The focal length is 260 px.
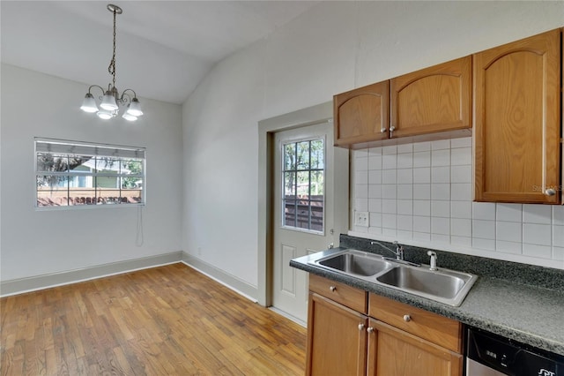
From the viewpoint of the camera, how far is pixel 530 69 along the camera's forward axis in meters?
1.17

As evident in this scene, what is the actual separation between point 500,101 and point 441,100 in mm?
264

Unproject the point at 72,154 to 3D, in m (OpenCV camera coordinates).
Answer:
(-3.06, -0.50, 3.80)

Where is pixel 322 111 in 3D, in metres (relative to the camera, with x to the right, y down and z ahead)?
(0.38, -0.70, 2.39)

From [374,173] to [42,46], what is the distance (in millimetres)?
4037

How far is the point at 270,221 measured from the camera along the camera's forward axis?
3012 millimetres

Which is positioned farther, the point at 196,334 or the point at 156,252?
the point at 156,252

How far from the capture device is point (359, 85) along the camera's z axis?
2.14m

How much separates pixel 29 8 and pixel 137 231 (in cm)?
305

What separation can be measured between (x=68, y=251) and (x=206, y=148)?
2.44 m

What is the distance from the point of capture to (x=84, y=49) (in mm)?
3232

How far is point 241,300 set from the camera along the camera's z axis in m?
3.19

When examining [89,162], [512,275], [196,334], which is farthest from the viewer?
[89,162]

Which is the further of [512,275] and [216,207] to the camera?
[216,207]

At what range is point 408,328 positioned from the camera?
49.6 inches

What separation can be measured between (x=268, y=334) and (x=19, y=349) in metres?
2.12

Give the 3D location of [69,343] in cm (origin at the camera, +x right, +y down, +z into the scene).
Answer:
(-190, 139, 232)

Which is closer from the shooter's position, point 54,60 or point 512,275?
point 512,275

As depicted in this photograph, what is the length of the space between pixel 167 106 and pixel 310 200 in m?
3.43

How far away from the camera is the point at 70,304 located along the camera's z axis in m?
3.06

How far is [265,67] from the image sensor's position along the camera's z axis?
118 inches

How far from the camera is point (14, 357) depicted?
2.11 meters

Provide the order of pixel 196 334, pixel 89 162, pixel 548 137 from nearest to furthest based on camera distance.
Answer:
pixel 548 137, pixel 196 334, pixel 89 162
